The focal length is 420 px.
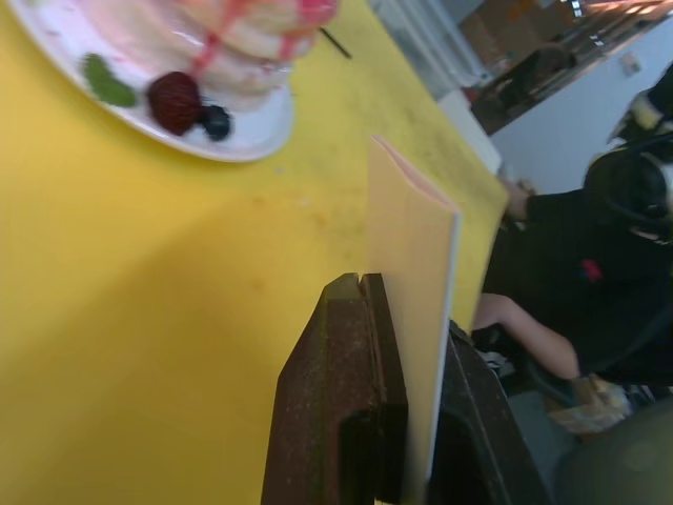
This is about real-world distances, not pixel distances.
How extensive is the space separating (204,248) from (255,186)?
0.043 m

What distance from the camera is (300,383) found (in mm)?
62

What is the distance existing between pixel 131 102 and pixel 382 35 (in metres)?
0.338

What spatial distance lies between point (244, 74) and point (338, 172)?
0.084 m

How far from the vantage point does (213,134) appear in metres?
0.144

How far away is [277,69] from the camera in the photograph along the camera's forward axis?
0.511 ft

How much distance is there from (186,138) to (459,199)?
0.257 meters

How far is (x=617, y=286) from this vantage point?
84.4 centimetres

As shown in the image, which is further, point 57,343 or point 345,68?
point 345,68

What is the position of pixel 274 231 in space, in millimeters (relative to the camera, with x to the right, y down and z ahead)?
(-24, -6, 163)

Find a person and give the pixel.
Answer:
(589, 285)

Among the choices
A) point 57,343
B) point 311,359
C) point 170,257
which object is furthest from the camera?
point 170,257

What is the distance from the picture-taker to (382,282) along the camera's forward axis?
0.076 metres

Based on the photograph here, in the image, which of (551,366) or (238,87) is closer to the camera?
(238,87)

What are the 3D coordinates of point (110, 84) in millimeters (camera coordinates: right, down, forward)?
(-67, -49, 124)

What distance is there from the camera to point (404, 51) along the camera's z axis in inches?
18.75

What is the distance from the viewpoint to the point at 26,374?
0.281 ft

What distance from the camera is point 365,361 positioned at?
2.46 inches
